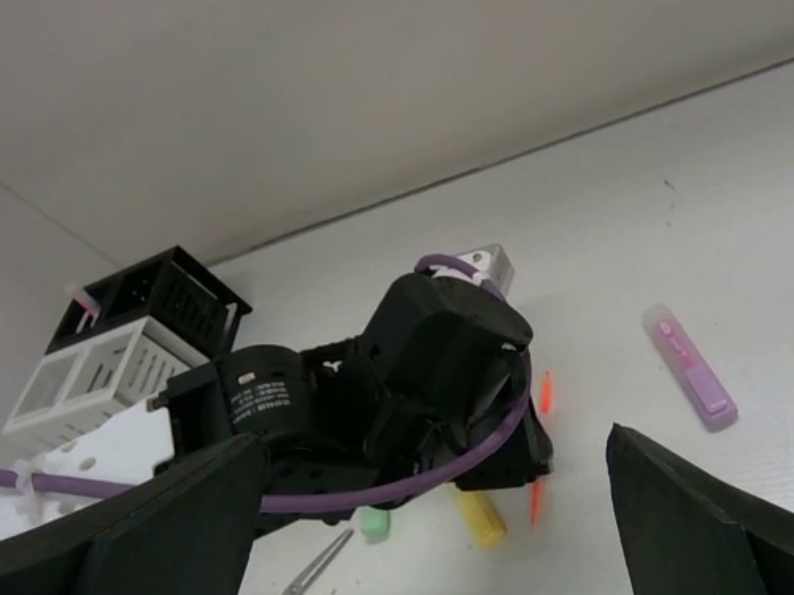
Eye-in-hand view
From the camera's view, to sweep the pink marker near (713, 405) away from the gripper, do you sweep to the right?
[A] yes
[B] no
[A] yes
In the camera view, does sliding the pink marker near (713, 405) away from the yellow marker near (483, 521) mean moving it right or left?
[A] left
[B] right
[B] right
